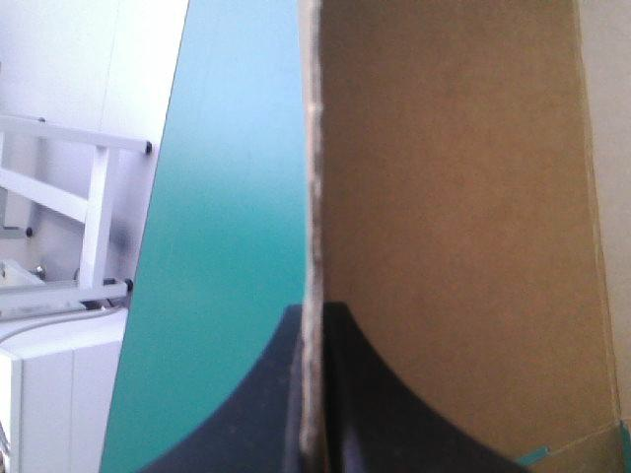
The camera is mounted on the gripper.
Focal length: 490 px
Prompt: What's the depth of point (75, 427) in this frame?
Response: Approximately 129.4 cm.

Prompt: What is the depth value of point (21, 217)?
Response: Approximately 200.9 cm.

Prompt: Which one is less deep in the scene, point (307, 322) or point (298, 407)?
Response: Point (298, 407).

